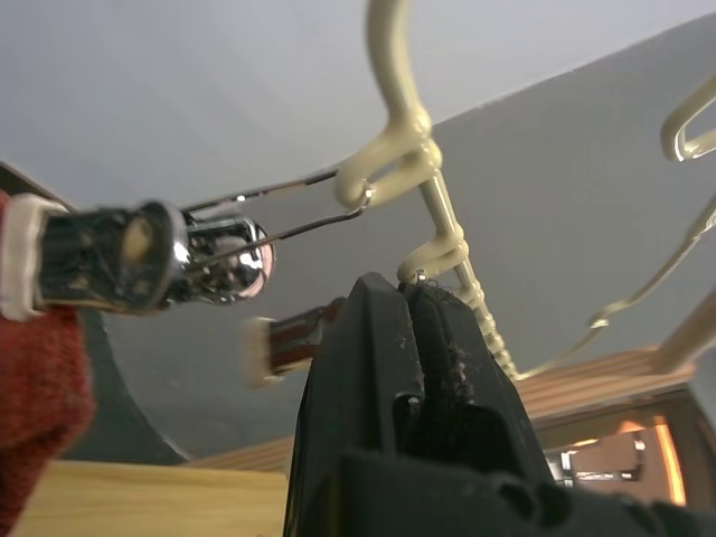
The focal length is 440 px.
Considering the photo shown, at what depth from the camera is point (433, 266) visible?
0.105 m

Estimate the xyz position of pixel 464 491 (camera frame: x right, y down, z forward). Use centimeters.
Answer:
(1.2, 2.5, 4.9)

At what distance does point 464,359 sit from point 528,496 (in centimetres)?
2.3

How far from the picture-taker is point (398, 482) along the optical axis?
0.049 meters

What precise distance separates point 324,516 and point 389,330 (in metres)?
0.028

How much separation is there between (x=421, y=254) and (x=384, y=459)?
0.061m

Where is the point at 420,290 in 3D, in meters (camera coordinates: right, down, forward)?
(0.012, 0.004, 0.085)

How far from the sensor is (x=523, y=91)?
869 millimetres

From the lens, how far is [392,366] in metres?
0.064

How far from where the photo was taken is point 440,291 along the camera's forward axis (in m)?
0.084

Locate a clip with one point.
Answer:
(134,255)

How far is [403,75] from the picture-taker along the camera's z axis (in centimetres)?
8.4

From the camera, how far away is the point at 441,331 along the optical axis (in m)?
0.074

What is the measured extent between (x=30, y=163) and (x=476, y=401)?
1071 millimetres

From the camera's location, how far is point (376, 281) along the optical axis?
0.082 meters
